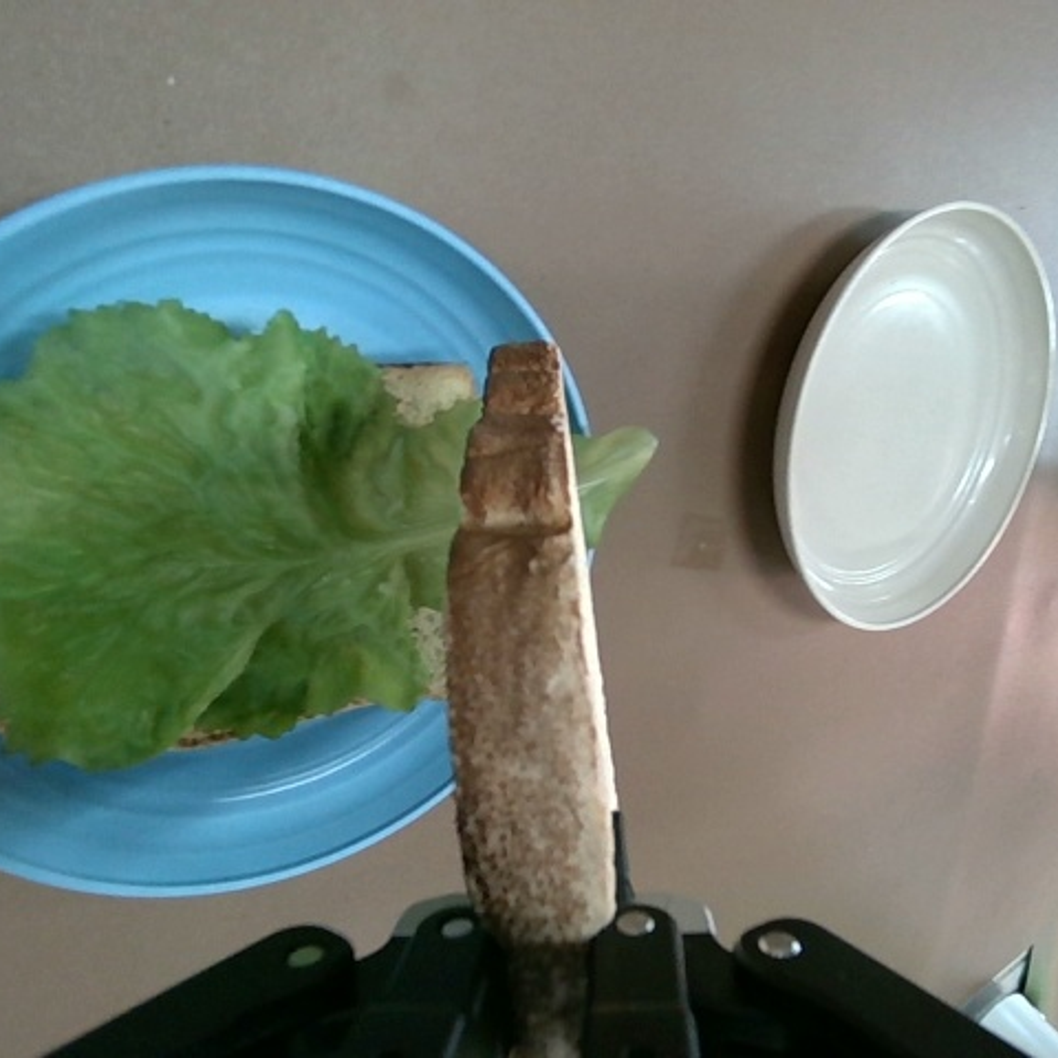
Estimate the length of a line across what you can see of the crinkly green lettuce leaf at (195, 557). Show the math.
True span ≈ 10.3 cm
Edges: (164, 750), (232, 333)
Span in pixels = √((232 - 164)² + (750 - 333)²) = 423 px
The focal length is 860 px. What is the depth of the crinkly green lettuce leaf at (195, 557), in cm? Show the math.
Distance from the camera = focal length · true span / span in pixels = 860 · 10.3 / 423 = 20.9 cm
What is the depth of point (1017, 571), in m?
0.56
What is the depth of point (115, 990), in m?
0.27
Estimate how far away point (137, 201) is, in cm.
19.1
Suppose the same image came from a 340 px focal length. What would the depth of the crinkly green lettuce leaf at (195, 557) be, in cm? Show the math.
Distance from the camera = focal length · true span / span in pixels = 340 · 10.3 / 423 = 8.3 cm
